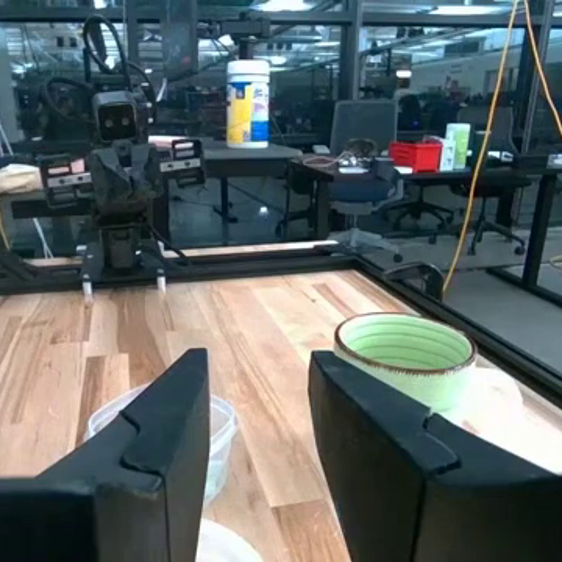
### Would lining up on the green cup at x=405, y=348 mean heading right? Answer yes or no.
Yes.

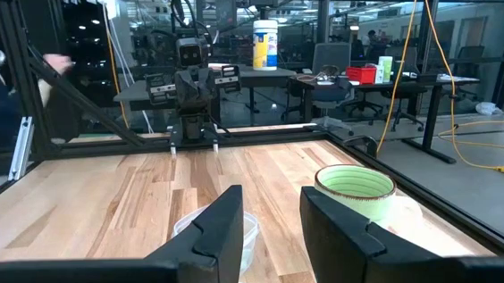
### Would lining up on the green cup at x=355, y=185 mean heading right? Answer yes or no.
Yes.

